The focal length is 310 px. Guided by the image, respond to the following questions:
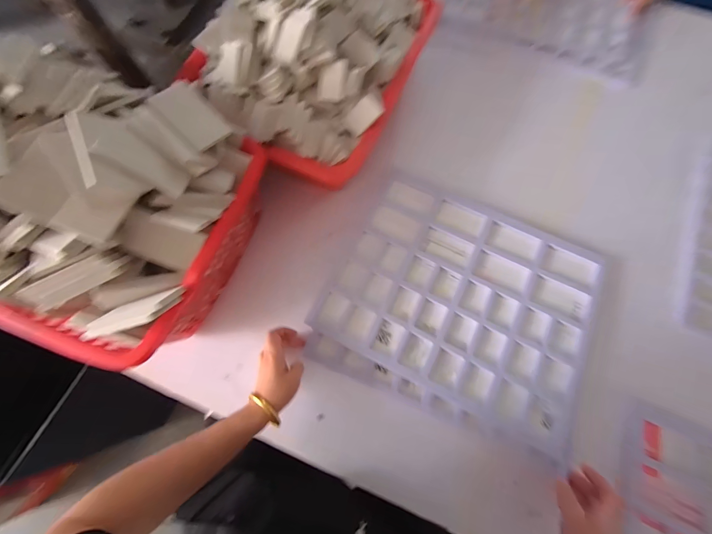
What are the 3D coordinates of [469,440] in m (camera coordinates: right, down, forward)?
(0.172, 0.263, 0.467)

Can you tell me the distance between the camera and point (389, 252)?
0.556 meters

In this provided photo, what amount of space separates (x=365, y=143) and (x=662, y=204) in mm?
612

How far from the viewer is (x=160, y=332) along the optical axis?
0.381 meters

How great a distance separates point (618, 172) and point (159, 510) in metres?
0.982

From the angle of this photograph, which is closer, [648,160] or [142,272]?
[142,272]

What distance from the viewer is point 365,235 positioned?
1.853 feet

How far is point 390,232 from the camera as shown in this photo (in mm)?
565

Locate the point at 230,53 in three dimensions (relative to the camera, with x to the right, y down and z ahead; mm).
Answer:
(-183, -310, 447)

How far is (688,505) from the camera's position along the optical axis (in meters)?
0.438

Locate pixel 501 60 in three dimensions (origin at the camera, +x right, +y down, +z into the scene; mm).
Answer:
(342, -484, 722)

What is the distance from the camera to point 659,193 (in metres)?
0.622

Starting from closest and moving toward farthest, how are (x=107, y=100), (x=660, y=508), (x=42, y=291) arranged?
(x=42, y=291) → (x=107, y=100) → (x=660, y=508)

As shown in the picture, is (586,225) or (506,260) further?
(586,225)

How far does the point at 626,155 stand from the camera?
662mm

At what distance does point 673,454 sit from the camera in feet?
1.561

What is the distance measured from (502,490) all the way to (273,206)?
59.5 centimetres

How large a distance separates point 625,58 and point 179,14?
0.961 metres

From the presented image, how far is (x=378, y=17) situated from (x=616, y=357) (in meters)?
0.697

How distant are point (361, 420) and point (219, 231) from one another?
1.176 ft

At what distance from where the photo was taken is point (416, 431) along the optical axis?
1.572 feet

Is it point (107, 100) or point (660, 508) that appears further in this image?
point (660, 508)

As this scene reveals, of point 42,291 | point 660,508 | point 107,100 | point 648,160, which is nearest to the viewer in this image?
point 42,291
